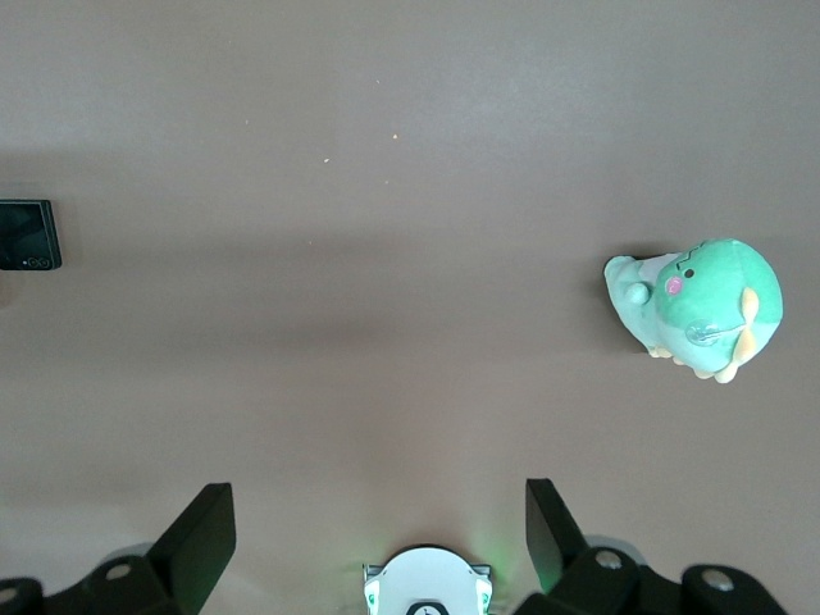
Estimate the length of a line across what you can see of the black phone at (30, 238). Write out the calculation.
Actual size ≈ 8.4 cm
Endpoints: (30, 200), (30, 269)
Size in the image = 269 - 200 = 69 px
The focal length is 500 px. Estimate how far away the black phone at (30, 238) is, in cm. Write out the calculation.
Distance from the camera = focal length × actual size / size in the image = 500 × 8.4 / 69 = 60.9 cm
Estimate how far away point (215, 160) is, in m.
0.571
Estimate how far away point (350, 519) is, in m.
0.710
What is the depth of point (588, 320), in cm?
61.5
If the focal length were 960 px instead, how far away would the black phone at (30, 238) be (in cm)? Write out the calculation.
Distance from the camera = focal length × actual size / size in the image = 960 × 8.4 / 69 = 116.9 cm
